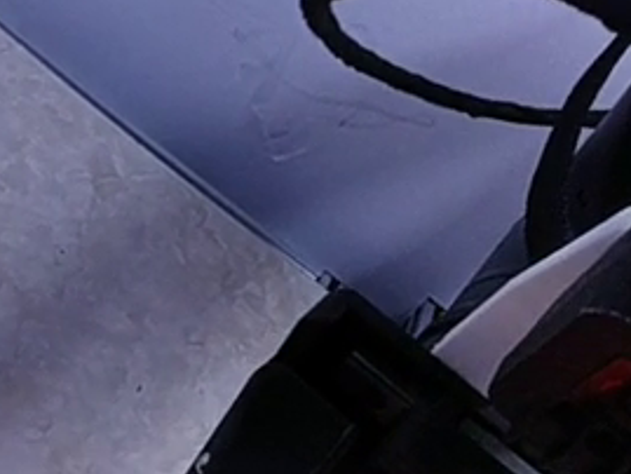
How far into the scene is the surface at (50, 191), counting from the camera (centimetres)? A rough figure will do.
60 centimetres.

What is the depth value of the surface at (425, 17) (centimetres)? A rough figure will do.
67 centimetres.

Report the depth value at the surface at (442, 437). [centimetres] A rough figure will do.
15 centimetres.

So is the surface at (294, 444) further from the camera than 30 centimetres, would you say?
No.

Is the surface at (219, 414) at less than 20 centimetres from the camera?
No.

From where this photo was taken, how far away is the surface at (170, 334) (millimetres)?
573 millimetres.

